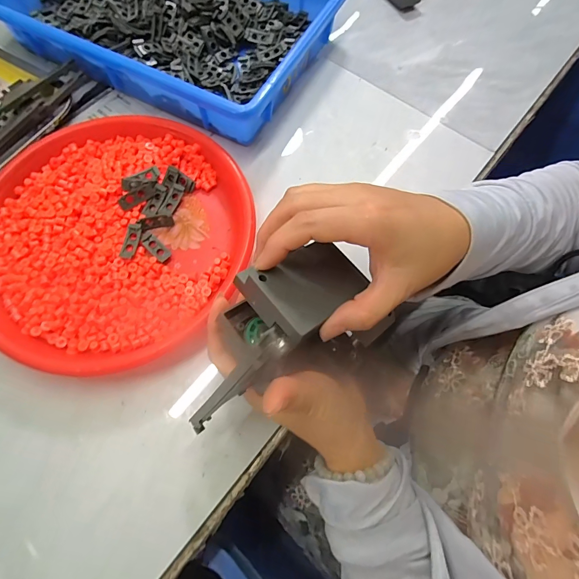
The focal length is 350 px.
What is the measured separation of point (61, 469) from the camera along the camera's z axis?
0.877 ft

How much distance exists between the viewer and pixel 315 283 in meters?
0.215

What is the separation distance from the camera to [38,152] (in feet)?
1.079

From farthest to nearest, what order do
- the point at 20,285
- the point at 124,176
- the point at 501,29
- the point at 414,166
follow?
the point at 501,29, the point at 414,166, the point at 124,176, the point at 20,285

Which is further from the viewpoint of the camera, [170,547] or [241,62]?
[241,62]

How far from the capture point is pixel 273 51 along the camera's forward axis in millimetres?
396

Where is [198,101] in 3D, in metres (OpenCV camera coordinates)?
(-0.091, -0.186, 0.328)

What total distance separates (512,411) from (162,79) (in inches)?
15.77

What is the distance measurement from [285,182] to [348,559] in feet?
1.039

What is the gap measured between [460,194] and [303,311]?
14.4cm

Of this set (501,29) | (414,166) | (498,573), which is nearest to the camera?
(498,573)

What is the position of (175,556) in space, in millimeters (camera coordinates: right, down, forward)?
(-83, 190, 260)

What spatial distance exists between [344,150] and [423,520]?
0.341 meters

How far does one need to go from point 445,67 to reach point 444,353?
1.169 feet

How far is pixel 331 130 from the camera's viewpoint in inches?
15.46

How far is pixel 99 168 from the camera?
33.6 centimetres

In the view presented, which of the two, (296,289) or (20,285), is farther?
(20,285)

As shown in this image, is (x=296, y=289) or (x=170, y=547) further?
(x=170, y=547)

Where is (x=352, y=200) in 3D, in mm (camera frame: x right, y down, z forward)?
(36, -52, 202)

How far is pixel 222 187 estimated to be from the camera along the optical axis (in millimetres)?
348

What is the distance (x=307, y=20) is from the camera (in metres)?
0.437

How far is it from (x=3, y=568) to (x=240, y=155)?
0.392 metres

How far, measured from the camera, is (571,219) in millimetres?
292
